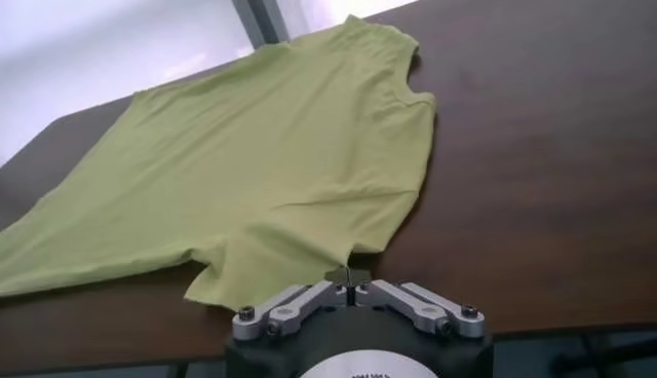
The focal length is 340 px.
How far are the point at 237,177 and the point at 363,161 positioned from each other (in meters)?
0.158

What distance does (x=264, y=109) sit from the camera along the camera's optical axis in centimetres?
51.1

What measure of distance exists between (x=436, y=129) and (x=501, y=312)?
0.204m

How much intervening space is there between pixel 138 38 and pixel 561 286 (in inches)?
38.57

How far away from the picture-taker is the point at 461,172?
0.308 meters

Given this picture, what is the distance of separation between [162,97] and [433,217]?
0.626 meters

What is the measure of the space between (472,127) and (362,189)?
5.21 inches

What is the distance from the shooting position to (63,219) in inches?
18.54

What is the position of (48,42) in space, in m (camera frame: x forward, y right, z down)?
(0.825, -0.695, -0.375)

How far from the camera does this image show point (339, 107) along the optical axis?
0.444 meters

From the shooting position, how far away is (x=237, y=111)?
535mm

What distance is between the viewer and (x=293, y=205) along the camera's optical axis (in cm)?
33.0

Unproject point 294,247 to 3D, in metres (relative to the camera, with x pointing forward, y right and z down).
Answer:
(0.284, -0.031, 0.043)

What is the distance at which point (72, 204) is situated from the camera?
19.34 inches

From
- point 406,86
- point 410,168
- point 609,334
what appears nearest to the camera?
point 609,334

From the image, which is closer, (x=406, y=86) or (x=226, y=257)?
(x=226, y=257)

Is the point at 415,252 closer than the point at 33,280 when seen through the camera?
Yes

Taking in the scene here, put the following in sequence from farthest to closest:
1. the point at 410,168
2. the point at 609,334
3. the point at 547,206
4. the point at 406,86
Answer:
the point at 406,86, the point at 410,168, the point at 547,206, the point at 609,334

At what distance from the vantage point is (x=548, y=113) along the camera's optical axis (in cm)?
32.5

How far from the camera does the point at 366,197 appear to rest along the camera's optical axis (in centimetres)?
31.9

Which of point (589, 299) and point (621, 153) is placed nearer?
point (589, 299)

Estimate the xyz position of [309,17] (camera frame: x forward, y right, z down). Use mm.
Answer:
(804, -52, -423)

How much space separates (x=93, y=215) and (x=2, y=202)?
0.899 feet
